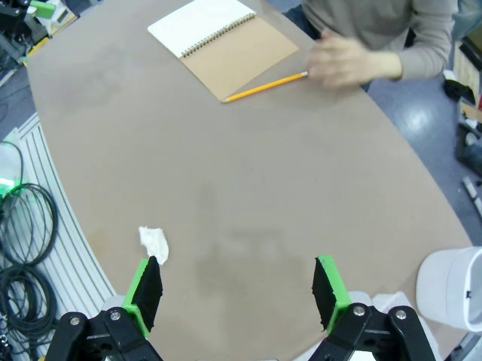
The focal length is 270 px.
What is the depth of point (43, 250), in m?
0.56
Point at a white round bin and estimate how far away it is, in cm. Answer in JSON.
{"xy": [449, 280], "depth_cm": 31.0}
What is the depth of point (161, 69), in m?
0.51
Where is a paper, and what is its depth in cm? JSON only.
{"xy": [153, 238], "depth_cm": 42.6}
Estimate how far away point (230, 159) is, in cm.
46.0
